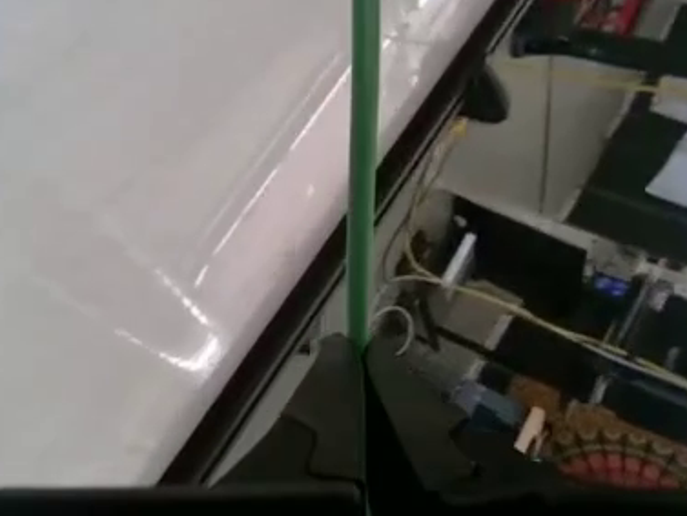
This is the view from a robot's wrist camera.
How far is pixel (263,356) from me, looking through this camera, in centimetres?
37.9 centimetres.

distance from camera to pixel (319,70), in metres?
0.332 metres.

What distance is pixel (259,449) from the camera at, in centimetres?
6.5 centimetres.

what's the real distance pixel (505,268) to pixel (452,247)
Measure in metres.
0.302 metres.

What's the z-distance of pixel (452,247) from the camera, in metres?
3.189 metres.

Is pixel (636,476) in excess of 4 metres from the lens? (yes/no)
No.

